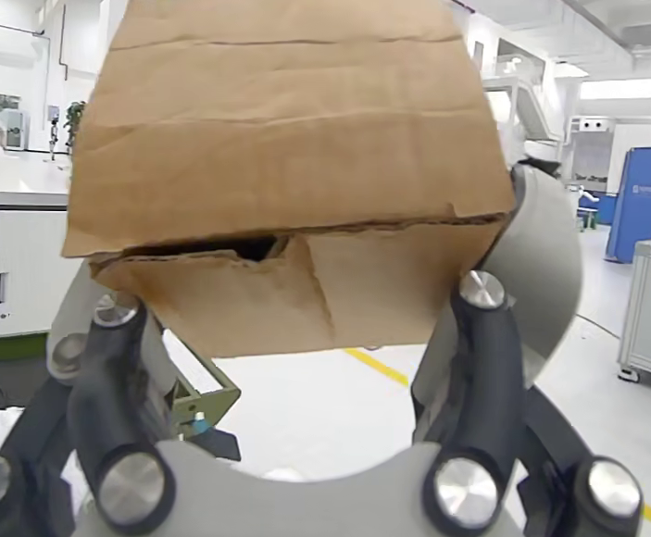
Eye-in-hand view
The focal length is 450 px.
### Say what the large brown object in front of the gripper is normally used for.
It is normally used for packing, storing or shipping things.

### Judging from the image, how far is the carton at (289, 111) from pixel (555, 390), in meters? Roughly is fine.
3.0

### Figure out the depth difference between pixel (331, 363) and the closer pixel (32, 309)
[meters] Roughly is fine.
1.0

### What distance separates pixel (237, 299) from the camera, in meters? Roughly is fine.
0.1

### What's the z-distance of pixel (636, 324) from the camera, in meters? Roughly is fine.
2.9

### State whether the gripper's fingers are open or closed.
Open, spread wide apart

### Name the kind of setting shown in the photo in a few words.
A bright indoor lab or workshop

